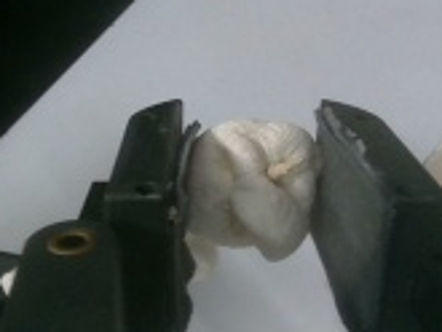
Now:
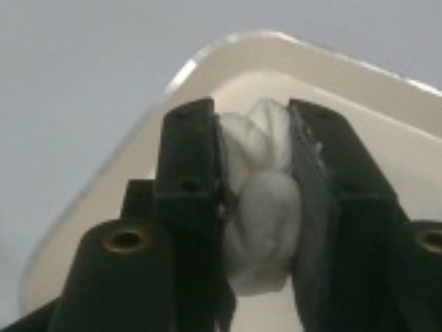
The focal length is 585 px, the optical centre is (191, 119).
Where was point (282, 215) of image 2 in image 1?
moved
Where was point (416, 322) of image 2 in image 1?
on the gripper
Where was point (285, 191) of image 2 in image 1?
moved
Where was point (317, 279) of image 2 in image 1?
on the gripper
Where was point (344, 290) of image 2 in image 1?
on the gripper
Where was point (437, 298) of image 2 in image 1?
on the gripper
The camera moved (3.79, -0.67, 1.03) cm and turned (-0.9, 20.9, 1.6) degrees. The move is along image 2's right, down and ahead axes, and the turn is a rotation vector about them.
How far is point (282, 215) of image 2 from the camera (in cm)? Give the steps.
Match in image 1: it moved, so can't triangulate
Estimated depth ≈ 9.0 cm
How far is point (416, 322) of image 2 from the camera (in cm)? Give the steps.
Match in image 1: it moves with the camera, so can't triangulate
Estimated depth ≈ 6.2 cm
